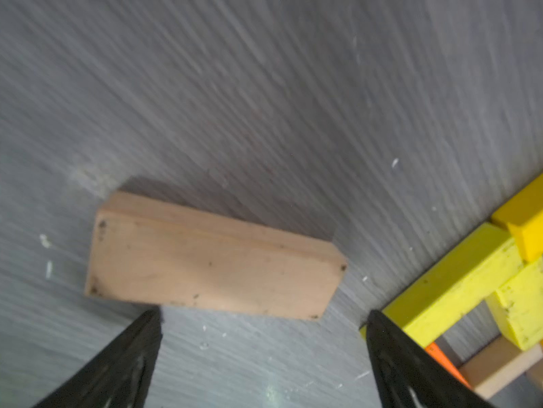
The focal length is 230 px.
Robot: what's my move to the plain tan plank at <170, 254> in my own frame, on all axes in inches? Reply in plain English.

Roughly 1.1 inches left, 1.6 inches up and 0.2 inches back.

